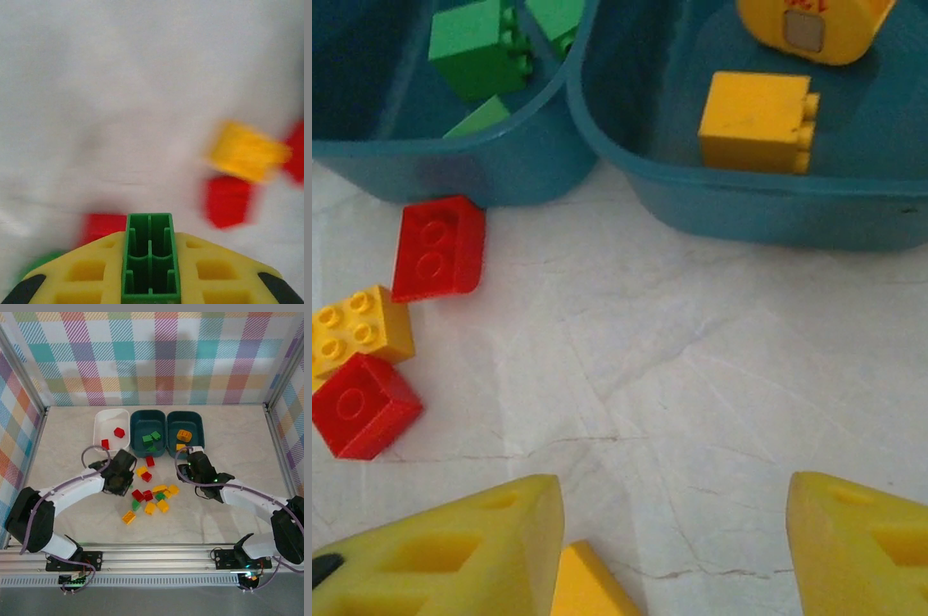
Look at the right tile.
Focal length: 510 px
Relative to my fingers, the teal tub at (825, 212) is on my right.
In the tool frame, the yellow brick at (588, 588) is offset from the fingertips by 0.03 m left, 0.09 m down and 0.04 m forward.
For the fingertips to be even with the teal tub at (825, 212), the arm must advance 0.09 m.
